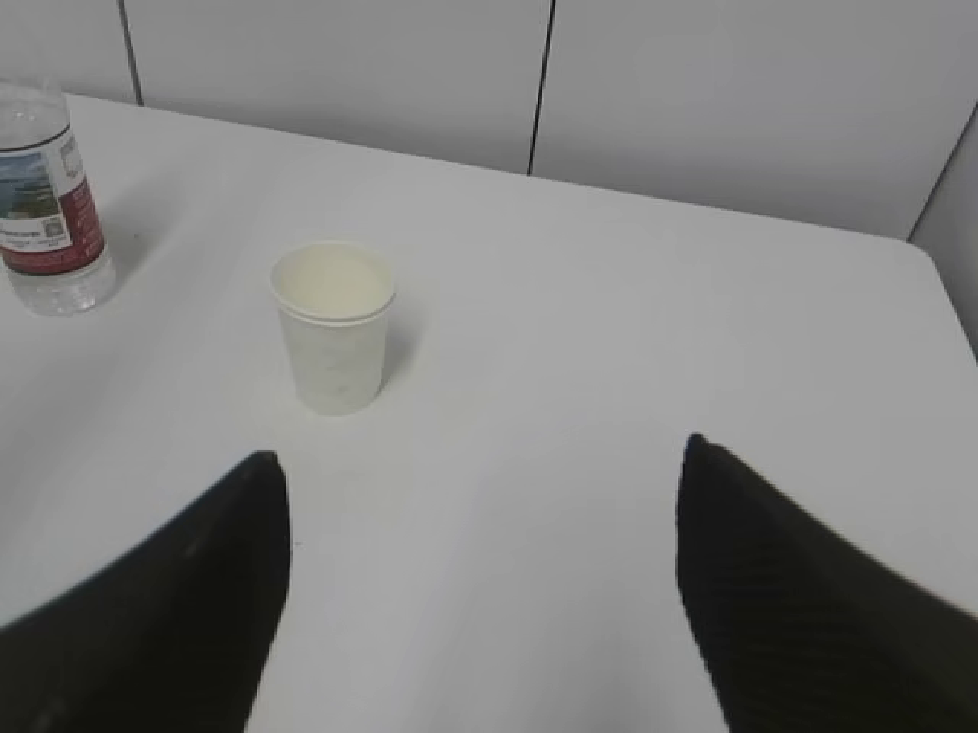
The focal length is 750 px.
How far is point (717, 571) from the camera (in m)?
0.105
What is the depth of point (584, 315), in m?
0.573
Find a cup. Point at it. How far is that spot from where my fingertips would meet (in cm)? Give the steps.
Where the fingertips would meet: at (485, 495), depth ~ 12.1 cm
Cup: at (333, 327), depth ~ 41.3 cm
Forward = object depth - fingertip depth = 41.3 - 12.1 = 29.2 cm
Right of the fingertips ~ -8.6 cm
Down from the fingertips ~ -3.2 cm
Total distance = sqrt(forward**2 + right**2 + down**2) = sqrt(29.2**2 + (-8.6)**2 + (-3.2)**2) = 30.6 cm
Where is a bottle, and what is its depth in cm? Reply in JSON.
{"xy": [48, 206], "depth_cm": 46.4}
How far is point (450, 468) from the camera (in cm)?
45.3
